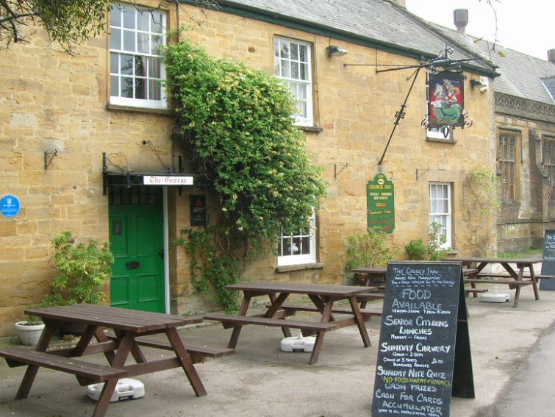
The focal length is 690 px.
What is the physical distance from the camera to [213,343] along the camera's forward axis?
958cm

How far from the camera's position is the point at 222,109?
36.6 feet

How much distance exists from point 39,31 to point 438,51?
11.1 metres

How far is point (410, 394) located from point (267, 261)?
695 centimetres

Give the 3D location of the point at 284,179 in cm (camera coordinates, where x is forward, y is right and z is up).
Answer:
(1147, 12, 48)

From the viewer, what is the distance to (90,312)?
6863 mm

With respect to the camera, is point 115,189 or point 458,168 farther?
point 458,168

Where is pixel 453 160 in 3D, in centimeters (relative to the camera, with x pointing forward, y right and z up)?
(1748, 451, 122)

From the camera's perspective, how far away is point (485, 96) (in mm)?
18605

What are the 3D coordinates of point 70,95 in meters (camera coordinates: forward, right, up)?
(10.14, -3.01, 1.65)

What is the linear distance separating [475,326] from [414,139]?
642cm

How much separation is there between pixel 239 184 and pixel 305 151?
1.61 metres

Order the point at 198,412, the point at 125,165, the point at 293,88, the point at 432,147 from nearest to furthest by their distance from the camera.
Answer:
1. the point at 198,412
2. the point at 125,165
3. the point at 293,88
4. the point at 432,147

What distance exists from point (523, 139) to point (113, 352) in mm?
25508

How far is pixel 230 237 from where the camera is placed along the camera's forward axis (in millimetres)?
11917

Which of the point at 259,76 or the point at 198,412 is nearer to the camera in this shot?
the point at 198,412

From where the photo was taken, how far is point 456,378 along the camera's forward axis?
651cm

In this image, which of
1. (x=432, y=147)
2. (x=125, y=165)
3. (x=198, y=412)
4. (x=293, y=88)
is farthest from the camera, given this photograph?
(x=432, y=147)

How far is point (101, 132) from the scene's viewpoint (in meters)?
10.5

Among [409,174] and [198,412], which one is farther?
[409,174]

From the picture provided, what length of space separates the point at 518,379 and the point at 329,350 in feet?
8.24

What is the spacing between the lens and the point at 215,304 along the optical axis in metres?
11.7

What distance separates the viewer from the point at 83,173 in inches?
403
